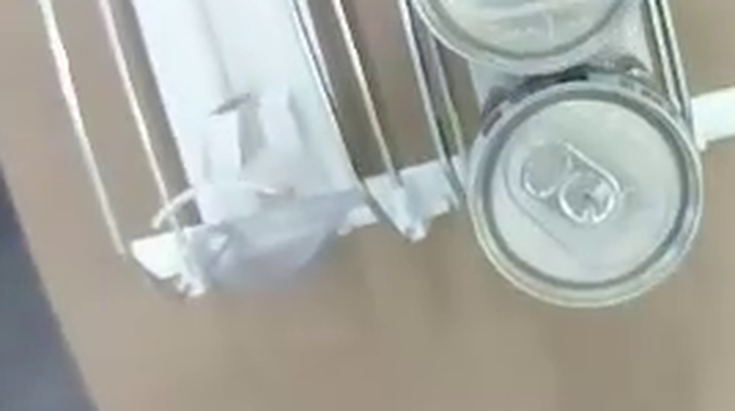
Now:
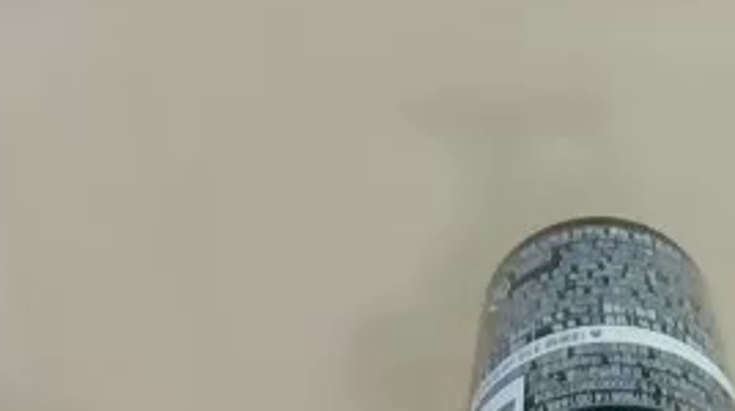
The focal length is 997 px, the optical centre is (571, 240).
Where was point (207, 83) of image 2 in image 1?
out of view
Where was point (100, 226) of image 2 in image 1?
out of view
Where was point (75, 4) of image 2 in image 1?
out of view
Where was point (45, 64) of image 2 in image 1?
out of view
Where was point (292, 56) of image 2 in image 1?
out of view
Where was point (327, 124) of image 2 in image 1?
out of view
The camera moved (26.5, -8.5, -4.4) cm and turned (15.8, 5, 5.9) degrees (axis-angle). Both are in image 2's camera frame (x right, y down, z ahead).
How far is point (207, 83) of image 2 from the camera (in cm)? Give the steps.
In image 1: out of view, so can't triangulate
Estimated depth ≈ 42.4 cm
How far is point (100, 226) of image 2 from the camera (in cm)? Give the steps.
In image 1: out of view, so can't triangulate
Estimated depth ≈ 41.9 cm
